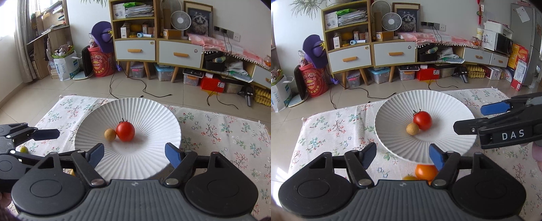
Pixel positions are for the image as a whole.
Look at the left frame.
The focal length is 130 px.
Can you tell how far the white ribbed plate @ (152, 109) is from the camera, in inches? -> 11.4 inches
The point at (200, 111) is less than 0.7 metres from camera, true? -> yep
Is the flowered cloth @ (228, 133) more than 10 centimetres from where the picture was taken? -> yep
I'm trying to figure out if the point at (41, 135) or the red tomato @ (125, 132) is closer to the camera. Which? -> the point at (41, 135)
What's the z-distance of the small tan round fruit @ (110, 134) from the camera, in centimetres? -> 25.0 centimetres
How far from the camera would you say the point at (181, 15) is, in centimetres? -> 74.4 centimetres
